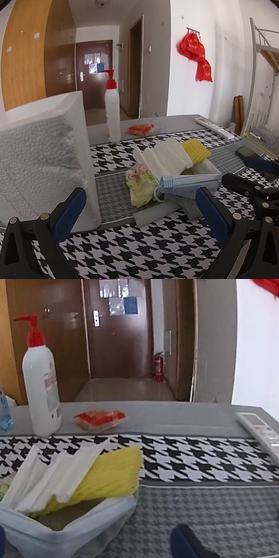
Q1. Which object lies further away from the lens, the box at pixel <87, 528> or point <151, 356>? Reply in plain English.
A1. Of the pair the box at pixel <87, 528> and point <151, 356>, the one farther out is point <151, 356>.

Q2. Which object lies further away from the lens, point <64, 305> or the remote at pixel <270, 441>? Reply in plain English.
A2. Of the pair point <64, 305> and the remote at pixel <270, 441>, the one farther out is point <64, 305>.

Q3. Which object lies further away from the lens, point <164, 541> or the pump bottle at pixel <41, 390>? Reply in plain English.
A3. Of the pair point <164, 541> and the pump bottle at pixel <41, 390>, the one farther out is the pump bottle at pixel <41, 390>.

